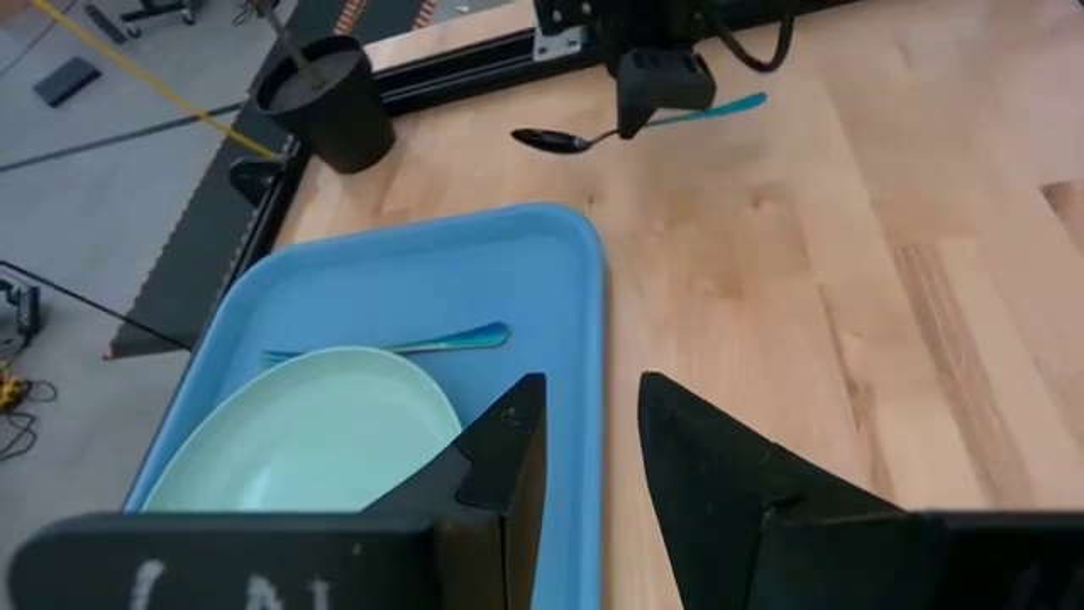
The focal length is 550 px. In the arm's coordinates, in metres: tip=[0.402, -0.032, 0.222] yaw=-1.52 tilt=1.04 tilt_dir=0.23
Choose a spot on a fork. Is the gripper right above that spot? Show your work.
Fork: pixel (466, 339)
Where the gripper would land: (693, 607)
Offset right in the picture ≈ -0.139 m
Offset up in the picture ≈ 0.187 m
Picture right, in the arm's axes = (cos(yaw), sin(yaw)) = (cos(-1.52), sin(-1.52)) = (0.051, -0.999)
Picture up, in the arm's axes = (-sin(yaw), cos(yaw)) = (0.999, 0.051)
Move = offset right × picture right + offset up × picture up = -0.139 × (0.051, -0.999) + 0.187 × (0.999, 0.051) = (0.180, 0.148) m
Goal = tip + move = (0.402, -0.032) + (0.180, 0.148) = (0.582, 0.116) m
Length of the move = √(0.180² + 0.148²) = 0.233 m
Lined up (within 0.02 m)? 0.233 ≥ 0.02, so no
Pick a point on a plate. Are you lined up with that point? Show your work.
Plate: pixel (305, 431)
Where the gripper would land: (693, 607)
Offset right in the picture ≈ -0.267 m
Offset up in the picture ≈ 0.131 m
Picture right, in the arm's axes = (cos(yaw), sin(yaw)) = (cos(-1.52), sin(-1.52)) = (0.051, -0.999)
Picture up, in the arm's axes = (-sin(yaw), cos(yaw)) = (0.999, 0.051)
Move = offset right × picture right + offset up × picture up = -0.267 × (0.051, -0.999) + 0.131 × (0.999, 0.051) = (0.117, 0.273) m
Goal = tip + move = (0.402, -0.032) + (0.117, 0.273) = (0.519, 0.241) m
Length of the move = √(0.117² + 0.273²) = 0.297 m
Lined up (within 0.02 m)? 0.297 ≥ 0.02, so no
